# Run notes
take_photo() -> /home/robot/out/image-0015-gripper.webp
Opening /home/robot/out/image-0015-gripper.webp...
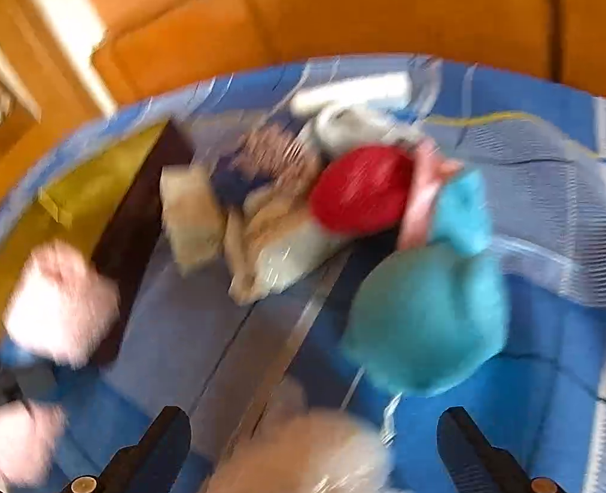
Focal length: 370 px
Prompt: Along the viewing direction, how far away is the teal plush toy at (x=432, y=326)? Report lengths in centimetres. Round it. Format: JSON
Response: {"estimate_cm": 11}

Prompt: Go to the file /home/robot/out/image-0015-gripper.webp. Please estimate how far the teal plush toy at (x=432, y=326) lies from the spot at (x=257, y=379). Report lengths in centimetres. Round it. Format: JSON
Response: {"estimate_cm": 11}

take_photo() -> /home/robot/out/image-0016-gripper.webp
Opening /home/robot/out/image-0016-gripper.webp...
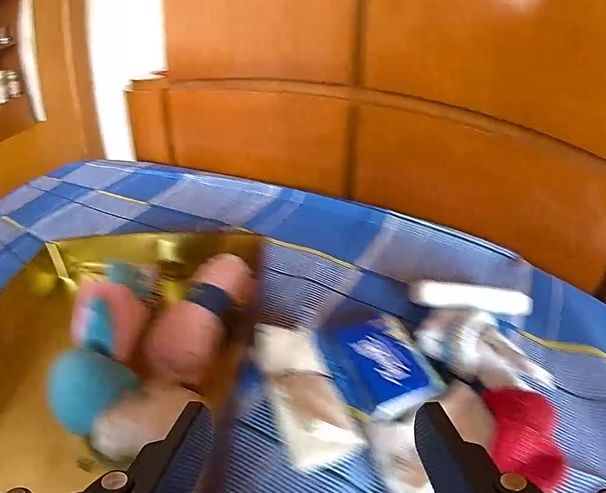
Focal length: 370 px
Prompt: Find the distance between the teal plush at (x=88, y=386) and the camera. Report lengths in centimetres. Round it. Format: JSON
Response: {"estimate_cm": 19}

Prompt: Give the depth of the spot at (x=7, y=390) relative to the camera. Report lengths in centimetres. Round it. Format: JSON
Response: {"estimate_cm": 24}

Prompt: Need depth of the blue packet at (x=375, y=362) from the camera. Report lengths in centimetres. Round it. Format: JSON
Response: {"estimate_cm": 24}

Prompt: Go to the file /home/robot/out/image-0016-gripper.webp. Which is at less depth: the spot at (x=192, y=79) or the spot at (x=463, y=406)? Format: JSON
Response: {"estimate": "spot at (x=463, y=406)"}

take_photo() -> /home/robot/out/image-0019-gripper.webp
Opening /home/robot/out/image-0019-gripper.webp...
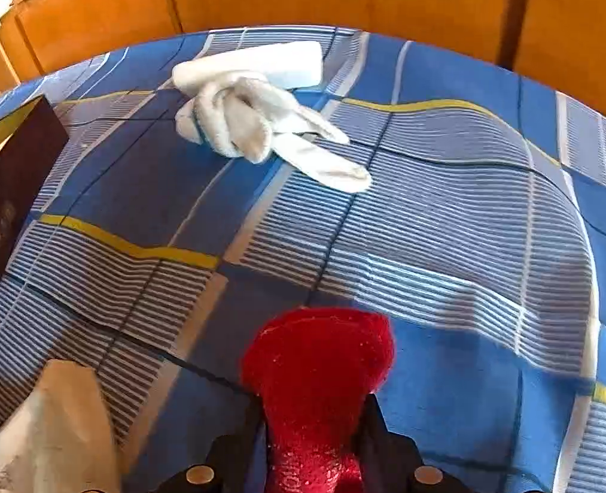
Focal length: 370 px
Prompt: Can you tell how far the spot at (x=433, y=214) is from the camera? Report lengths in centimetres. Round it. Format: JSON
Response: {"estimate_cm": 18}

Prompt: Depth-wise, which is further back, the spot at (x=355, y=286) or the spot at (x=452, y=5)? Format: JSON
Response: {"estimate": "spot at (x=452, y=5)"}

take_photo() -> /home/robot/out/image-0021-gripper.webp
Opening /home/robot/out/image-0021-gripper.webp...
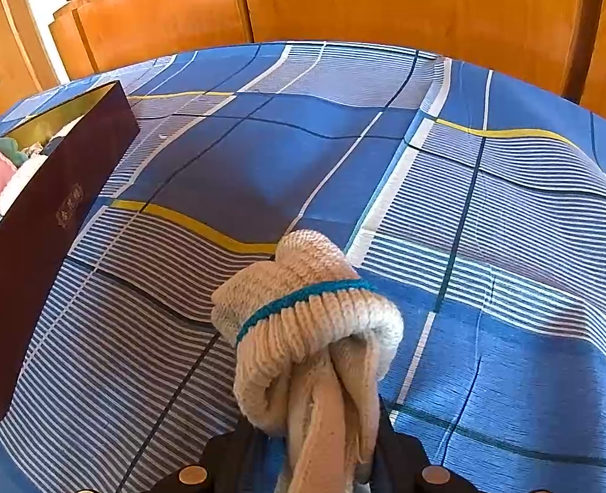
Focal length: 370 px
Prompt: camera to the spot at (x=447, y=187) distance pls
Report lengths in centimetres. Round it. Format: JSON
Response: {"estimate_cm": 19}

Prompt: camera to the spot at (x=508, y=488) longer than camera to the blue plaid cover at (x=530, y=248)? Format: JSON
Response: {"estimate": false}

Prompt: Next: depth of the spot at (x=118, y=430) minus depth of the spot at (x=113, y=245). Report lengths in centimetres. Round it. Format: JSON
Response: {"estimate_cm": -7}

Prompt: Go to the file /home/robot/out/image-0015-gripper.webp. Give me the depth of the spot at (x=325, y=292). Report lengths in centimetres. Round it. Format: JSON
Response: {"estimate_cm": 21}

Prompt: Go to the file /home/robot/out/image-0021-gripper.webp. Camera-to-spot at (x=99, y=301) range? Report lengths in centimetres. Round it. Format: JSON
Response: {"estimate_cm": 16}

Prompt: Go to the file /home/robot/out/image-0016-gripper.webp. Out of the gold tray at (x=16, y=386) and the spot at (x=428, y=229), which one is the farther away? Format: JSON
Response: {"estimate": "spot at (x=428, y=229)"}

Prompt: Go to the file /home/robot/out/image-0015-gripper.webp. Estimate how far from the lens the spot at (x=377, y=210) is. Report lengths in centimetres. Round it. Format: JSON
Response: {"estimate_cm": 17}

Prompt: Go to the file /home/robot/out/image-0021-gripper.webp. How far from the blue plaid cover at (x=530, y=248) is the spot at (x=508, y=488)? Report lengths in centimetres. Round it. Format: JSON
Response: {"estimate_cm": 12}

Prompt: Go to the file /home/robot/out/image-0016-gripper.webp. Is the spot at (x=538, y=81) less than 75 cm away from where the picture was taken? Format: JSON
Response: {"estimate": true}

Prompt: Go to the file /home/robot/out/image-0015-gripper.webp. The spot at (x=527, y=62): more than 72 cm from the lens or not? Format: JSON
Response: {"estimate": false}

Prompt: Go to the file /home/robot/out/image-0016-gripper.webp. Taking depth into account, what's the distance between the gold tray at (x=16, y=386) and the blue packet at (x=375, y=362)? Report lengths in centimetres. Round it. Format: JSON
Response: {"estimate_cm": 32}

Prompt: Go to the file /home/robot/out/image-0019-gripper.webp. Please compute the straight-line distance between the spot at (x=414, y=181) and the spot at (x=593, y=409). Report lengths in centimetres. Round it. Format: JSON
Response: {"estimate_cm": 14}

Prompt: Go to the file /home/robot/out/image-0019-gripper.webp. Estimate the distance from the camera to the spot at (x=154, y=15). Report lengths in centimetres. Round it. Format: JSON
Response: {"estimate_cm": 39}

